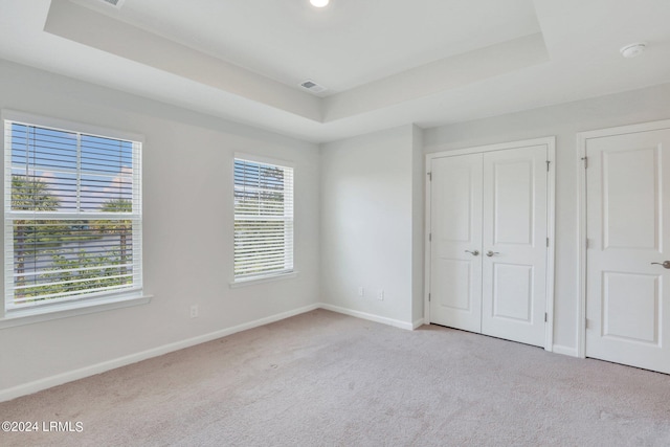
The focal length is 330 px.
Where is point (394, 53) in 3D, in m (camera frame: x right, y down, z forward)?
(0.50, -1.43, 2.76)

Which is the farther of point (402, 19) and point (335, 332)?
point (335, 332)

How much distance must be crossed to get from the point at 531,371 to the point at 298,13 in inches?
132

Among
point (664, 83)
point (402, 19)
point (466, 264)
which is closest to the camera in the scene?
point (402, 19)

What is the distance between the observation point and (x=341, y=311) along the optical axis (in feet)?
14.9

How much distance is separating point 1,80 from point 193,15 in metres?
1.47

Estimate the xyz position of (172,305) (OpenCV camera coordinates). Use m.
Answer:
(-1.60, 0.80, 3.22)

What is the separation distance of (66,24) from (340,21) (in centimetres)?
175

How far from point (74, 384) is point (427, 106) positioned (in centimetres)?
386

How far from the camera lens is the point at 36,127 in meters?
2.48

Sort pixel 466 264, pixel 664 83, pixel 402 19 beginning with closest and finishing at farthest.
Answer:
pixel 402 19, pixel 664 83, pixel 466 264

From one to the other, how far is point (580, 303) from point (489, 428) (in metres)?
1.75

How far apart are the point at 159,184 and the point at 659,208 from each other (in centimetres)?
439

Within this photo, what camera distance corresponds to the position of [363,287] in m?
4.32

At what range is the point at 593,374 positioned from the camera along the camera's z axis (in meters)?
2.72

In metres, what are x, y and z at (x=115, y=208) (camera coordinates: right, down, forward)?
(-1.94, -0.13, 2.88)

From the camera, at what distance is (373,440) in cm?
193

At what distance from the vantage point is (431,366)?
2893 millimetres

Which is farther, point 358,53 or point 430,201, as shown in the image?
point 430,201

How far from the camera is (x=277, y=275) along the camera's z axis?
4.21m

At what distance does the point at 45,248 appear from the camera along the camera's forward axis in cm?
252

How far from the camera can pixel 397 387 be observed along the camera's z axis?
254 centimetres

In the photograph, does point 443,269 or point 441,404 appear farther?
point 443,269
